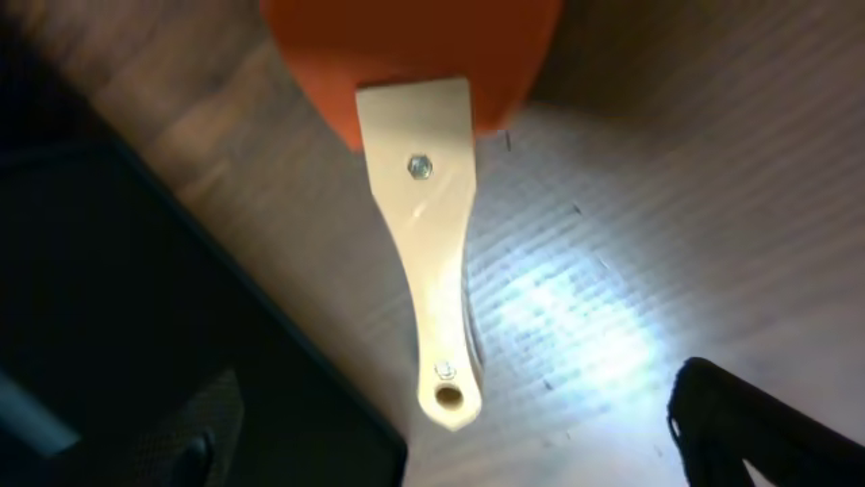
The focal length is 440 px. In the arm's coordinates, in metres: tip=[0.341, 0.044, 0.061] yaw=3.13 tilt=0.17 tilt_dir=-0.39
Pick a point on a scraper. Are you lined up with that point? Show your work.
Scraper: pixel (421, 203)
Spot straight below the gripper: (456, 284)
Error right in the picture ~ -0.011 m
Error up in the picture ~ 0.029 m
Picture right, in the arm's axes = (cos(yaw), sin(yaw)) = (cos(3.13), sin(3.13)) = (-1.000, 0.012)
Picture up, in the arm's axes = (-sin(yaw), cos(yaw)) = (-0.012, -1.000)
Move = error right * picture right + error up * picture up = -0.011 * (-1.000, 0.012) + 0.029 * (-0.012, -1.000) = (0.011, -0.029) m
Target = tip + move = (0.341, 0.044) + (0.011, -0.029) = (0.352, 0.015) m
Length of the move = sqrt(0.011**2 + (-0.029)**2) = 0.031 m
Lined up (within 0.02 m)? 0.031 >= 0.02, so no
